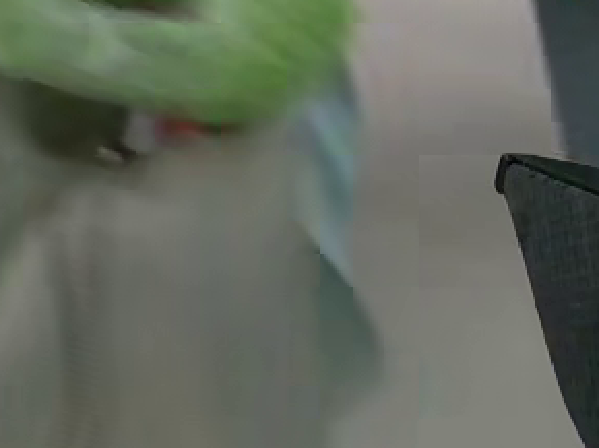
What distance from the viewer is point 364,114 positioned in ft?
1.239

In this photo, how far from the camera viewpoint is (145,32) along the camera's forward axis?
0.152 metres

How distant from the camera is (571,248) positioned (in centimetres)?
9.3

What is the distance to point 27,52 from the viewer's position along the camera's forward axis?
0.148m

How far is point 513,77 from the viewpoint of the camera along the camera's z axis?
0.429 m

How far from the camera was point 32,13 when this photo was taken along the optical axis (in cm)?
14.7

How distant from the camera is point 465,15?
1.507 feet

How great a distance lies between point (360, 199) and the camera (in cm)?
33.3
